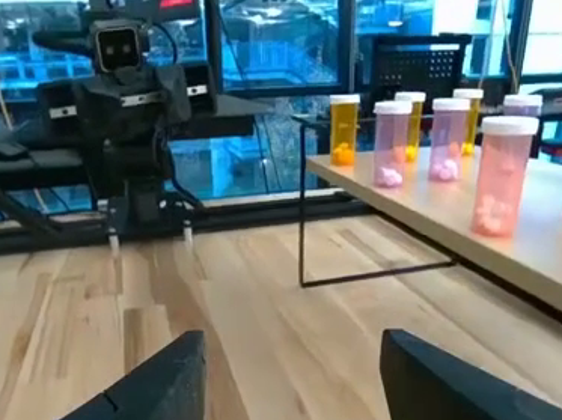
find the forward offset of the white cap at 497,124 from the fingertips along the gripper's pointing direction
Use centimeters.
16.9

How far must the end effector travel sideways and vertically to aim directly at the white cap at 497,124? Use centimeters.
right: 11.7, up: 3.5

